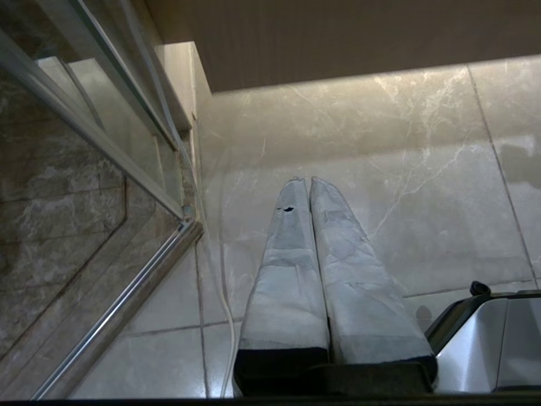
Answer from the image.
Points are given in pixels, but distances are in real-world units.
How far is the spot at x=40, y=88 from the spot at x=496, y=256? About 69.3 cm apart.
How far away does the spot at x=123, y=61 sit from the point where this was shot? Close to 42.1 cm.
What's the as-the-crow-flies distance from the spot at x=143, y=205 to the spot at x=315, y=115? Close to 35.7 cm.
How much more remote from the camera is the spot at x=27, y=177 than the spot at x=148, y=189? About 18.8 cm.
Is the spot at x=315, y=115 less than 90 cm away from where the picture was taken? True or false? true
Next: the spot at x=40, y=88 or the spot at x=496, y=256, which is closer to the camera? Going with the spot at x=40, y=88.
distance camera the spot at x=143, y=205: Estimated at 61.2 cm.
